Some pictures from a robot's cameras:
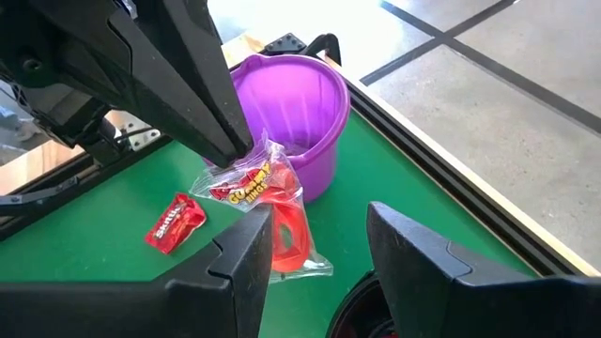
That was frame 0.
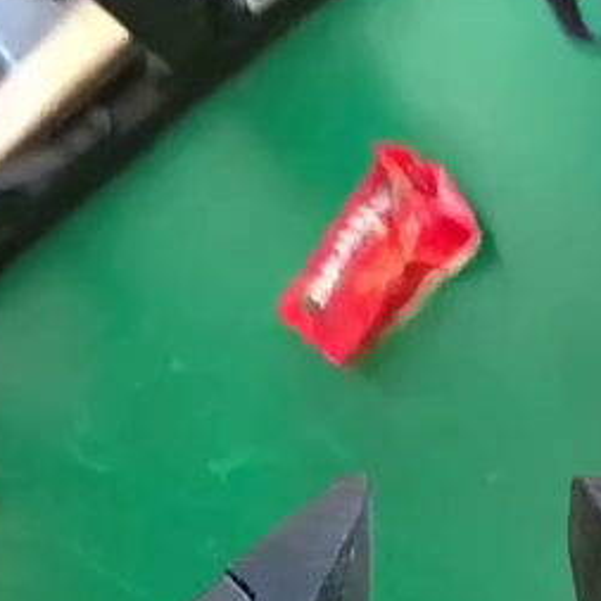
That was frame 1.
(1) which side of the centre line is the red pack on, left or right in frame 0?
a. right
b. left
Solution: b.
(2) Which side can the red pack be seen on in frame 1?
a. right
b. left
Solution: a.
